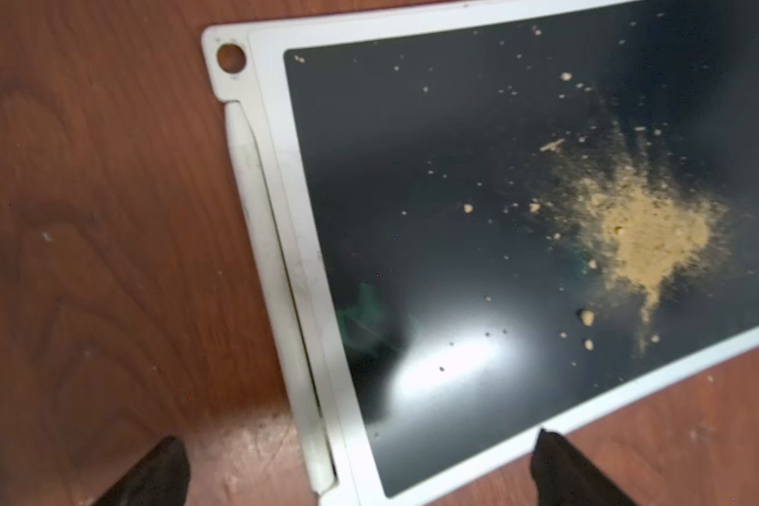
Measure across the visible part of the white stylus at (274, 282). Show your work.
Actual size ≈ 12.3 cm
Edges: (231, 101), (325, 493)
Size in the image = √((325 - 231)² + (493 - 101)²) = 403 px
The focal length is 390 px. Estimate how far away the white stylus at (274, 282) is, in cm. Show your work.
Distance = focal length × actual size / size in the image = 390 × 12.3 / 403 = 11.9 cm
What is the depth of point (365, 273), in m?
0.131
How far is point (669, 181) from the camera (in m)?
0.159
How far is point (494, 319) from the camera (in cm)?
14.3
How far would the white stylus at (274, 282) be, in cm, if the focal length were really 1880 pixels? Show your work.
Distance = focal length × actual size / size in the image = 1880 × 12.3 / 403 = 57.4 cm
